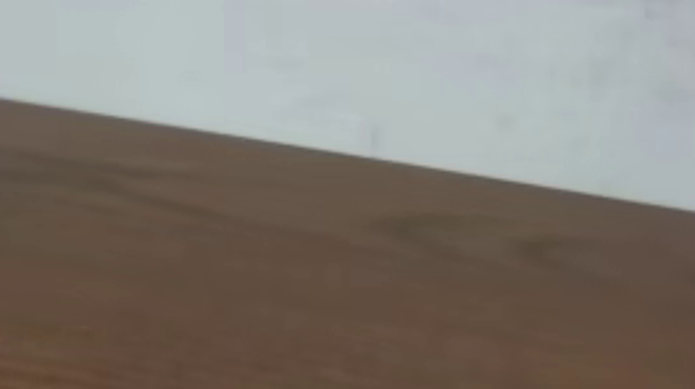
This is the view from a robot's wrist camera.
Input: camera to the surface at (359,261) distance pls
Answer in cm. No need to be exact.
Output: 49
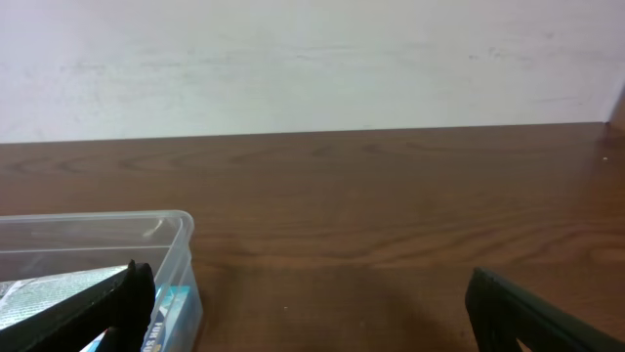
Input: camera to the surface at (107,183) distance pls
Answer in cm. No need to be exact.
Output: 49
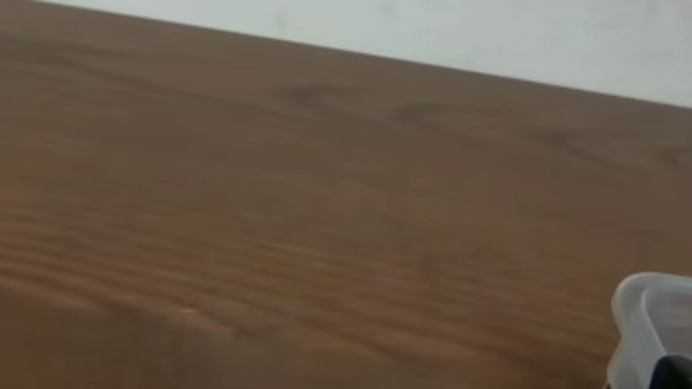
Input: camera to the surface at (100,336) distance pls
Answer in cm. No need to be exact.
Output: 31
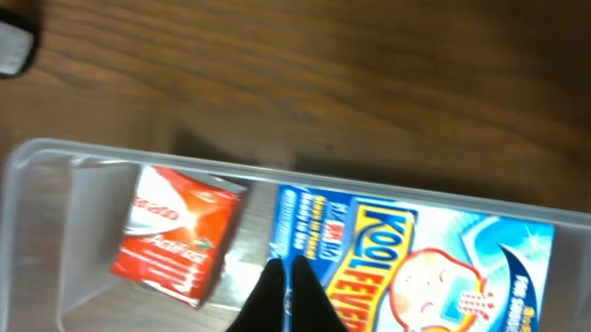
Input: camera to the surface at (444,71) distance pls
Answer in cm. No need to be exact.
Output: 23
